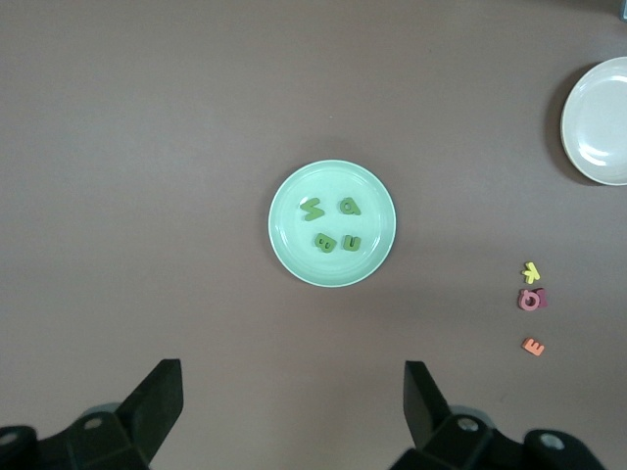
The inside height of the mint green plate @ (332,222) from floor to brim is 20 millimeters.
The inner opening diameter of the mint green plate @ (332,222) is 188 millimeters.
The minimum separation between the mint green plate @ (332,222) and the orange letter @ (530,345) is 296 millimeters.
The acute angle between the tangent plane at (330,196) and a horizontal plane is 1°.
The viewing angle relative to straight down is 7°.
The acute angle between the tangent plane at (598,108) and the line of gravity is 88°.
